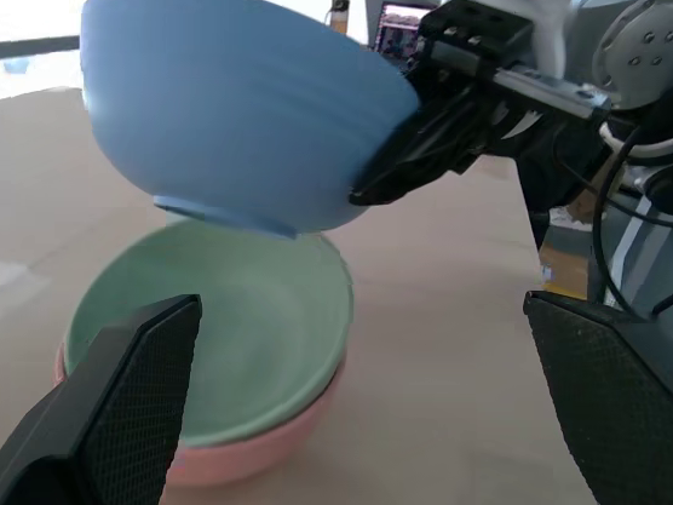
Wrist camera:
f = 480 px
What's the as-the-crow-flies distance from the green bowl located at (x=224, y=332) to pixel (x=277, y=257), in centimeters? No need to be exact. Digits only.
5
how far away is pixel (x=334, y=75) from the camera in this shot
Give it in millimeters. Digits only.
159
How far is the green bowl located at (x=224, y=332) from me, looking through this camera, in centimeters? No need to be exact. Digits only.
26
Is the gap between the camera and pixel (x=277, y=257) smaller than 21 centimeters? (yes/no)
no
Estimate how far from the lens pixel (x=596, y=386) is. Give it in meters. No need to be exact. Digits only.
0.08
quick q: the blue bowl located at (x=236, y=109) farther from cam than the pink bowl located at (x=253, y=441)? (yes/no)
no
